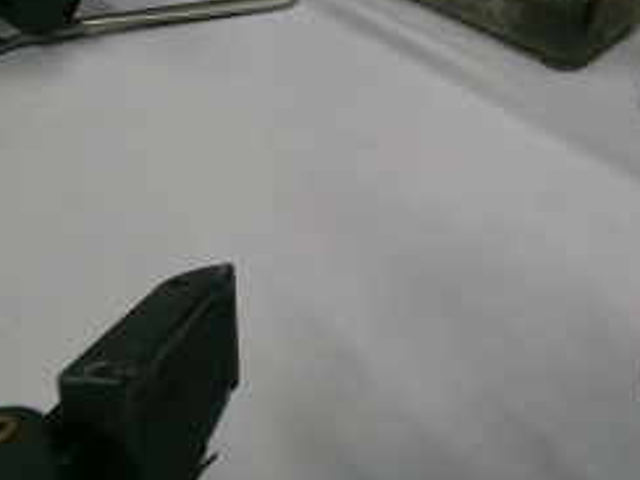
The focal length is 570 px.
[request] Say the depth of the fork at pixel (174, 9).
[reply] 26.5 centimeters
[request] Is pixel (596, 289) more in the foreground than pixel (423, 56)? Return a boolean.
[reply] True
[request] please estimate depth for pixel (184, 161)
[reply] 19.9 centimeters
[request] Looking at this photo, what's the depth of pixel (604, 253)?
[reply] 14.4 centimeters
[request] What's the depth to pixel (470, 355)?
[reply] 13.2 centimeters
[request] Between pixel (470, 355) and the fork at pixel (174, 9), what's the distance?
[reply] 21.1 centimeters
